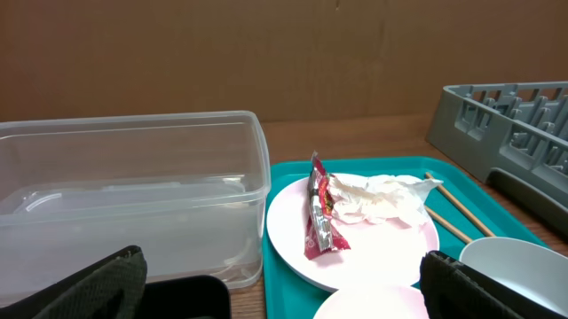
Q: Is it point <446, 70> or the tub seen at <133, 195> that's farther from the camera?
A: point <446, 70>
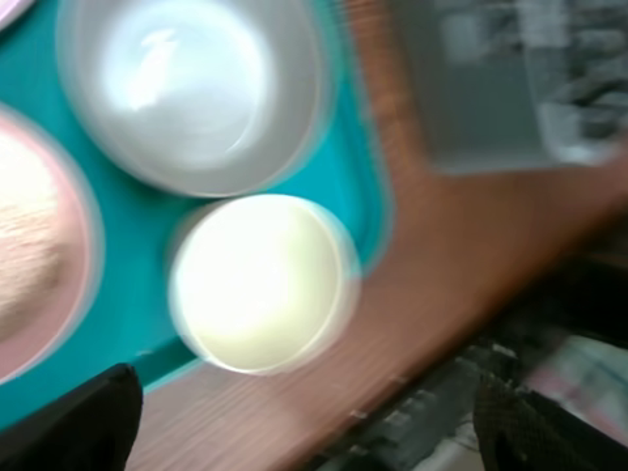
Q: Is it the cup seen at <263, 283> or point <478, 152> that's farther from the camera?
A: point <478, 152>
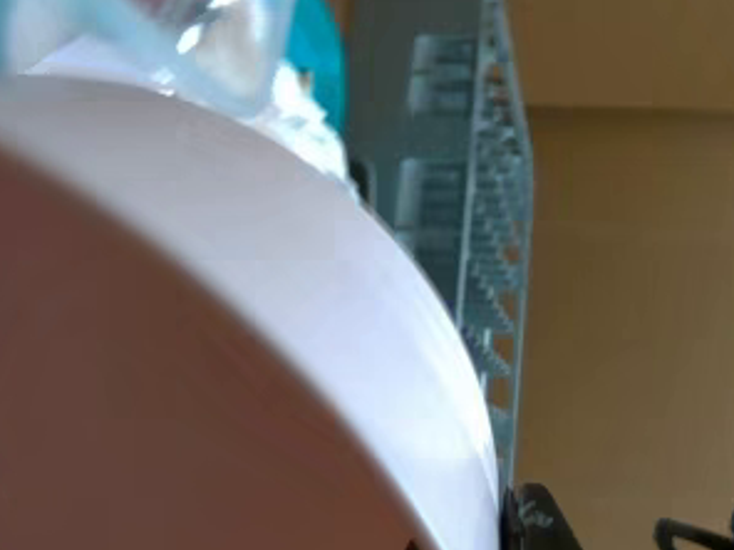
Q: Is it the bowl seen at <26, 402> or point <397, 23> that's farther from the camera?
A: point <397, 23>
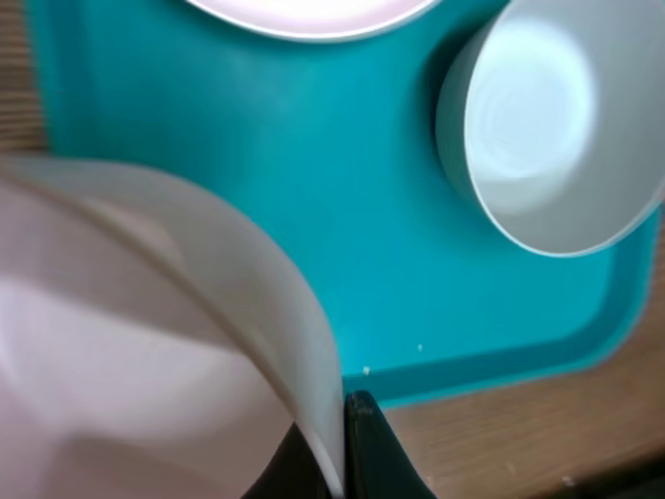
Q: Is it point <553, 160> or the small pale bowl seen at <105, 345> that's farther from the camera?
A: point <553, 160>
